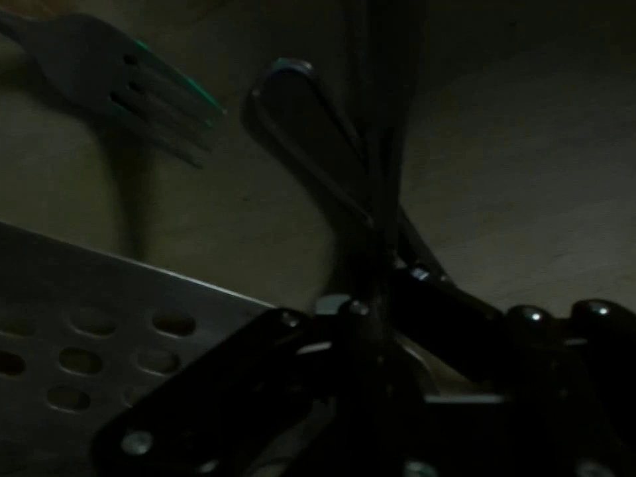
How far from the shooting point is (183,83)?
15.0 centimetres

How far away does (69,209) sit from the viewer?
0.165m

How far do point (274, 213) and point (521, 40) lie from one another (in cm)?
9.3

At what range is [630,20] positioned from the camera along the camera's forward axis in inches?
5.81

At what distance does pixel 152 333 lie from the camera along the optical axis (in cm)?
17.3

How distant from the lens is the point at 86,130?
0.513 ft

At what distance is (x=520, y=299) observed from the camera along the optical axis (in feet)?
0.577

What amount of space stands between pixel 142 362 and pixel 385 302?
0.092m

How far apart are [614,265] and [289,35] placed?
0.134m

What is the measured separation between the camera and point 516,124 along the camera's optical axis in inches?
6.17

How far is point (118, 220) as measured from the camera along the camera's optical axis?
0.166m

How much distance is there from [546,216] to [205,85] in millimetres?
120

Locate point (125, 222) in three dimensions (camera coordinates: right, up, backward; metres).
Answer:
(-0.067, 0.005, -0.167)

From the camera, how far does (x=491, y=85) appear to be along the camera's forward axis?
153 millimetres

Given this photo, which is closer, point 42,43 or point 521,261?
point 42,43

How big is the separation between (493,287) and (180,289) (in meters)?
0.110

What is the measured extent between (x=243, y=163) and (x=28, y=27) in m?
0.075

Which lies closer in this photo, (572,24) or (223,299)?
(572,24)

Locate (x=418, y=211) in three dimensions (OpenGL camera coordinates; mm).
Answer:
(34, 9, -165)

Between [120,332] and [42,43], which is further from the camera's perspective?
[120,332]

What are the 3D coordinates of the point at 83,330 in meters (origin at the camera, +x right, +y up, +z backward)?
(-0.083, -0.033, -0.168)
